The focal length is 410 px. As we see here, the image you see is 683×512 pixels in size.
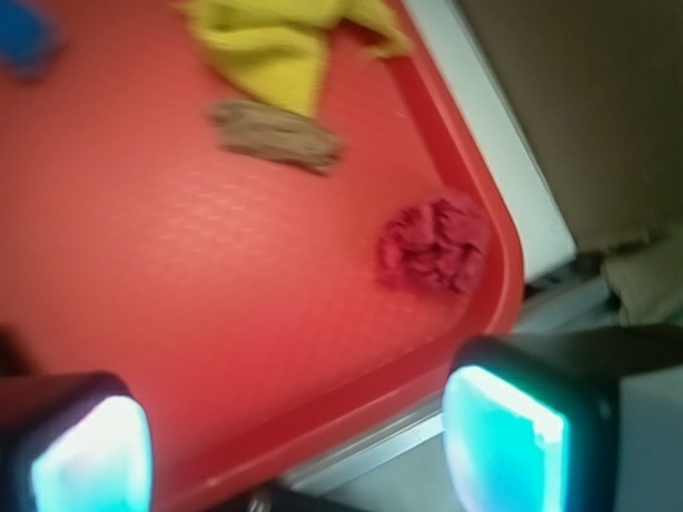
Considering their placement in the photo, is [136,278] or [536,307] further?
[536,307]

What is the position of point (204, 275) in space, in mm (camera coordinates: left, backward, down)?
(64, -186, 9)

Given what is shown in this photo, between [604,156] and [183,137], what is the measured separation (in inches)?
7.98

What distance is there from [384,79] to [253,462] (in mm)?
196

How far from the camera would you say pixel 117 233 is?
0.180 metres

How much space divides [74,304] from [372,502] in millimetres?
166

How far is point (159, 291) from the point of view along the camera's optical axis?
0.181 m

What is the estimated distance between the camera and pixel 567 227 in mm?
235

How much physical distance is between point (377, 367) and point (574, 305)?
10.8cm

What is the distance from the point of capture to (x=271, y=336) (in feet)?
0.623

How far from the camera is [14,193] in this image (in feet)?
0.563

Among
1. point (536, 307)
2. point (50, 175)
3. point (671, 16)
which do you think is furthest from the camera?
point (536, 307)

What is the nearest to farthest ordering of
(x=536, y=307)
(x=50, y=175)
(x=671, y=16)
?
(x=671, y=16) < (x=50, y=175) < (x=536, y=307)

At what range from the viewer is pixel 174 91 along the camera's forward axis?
19.3 cm

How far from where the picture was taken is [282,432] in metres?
0.176

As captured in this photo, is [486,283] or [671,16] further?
[486,283]

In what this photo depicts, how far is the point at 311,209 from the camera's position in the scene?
0.659 feet

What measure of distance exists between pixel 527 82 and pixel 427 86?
5.7cm

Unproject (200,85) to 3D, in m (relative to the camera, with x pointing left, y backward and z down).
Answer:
(0.070, -0.196, -0.085)

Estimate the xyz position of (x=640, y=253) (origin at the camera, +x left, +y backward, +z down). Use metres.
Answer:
(-0.156, -0.215, -0.001)

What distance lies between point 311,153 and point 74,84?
123mm

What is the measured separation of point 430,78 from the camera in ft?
0.677
